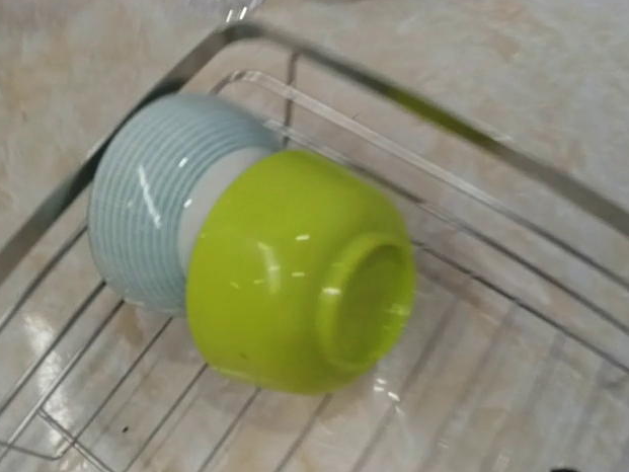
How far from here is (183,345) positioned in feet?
0.925

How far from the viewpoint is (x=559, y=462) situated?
0.257 meters

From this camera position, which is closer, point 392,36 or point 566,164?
point 566,164

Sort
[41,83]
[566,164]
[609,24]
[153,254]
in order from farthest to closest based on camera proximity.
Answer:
[609,24] > [41,83] > [566,164] > [153,254]

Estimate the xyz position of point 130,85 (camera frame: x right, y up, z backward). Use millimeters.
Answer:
(-137, 112, -364)

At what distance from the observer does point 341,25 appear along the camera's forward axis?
392 mm

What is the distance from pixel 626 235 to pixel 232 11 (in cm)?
33.5

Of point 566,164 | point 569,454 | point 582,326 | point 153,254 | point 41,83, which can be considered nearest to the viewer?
point 153,254

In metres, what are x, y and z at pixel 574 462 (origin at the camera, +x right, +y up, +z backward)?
(0.145, -0.126, -0.257)

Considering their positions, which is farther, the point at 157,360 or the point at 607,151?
the point at 607,151

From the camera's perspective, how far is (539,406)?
0.270m

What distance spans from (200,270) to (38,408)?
139 mm

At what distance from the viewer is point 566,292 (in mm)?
298

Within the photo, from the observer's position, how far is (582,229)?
31.8 centimetres

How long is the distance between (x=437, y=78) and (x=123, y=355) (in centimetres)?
28.6

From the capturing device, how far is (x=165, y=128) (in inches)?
8.13

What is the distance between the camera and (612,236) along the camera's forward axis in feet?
1.037

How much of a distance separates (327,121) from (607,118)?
8.44 inches

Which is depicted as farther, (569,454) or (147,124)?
(569,454)

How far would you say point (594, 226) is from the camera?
31.9 centimetres

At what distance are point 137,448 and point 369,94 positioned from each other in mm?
274

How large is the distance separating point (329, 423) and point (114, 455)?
117 millimetres

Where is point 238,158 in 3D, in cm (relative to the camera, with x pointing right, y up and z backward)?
(-3.1, 3.2, -21.0)
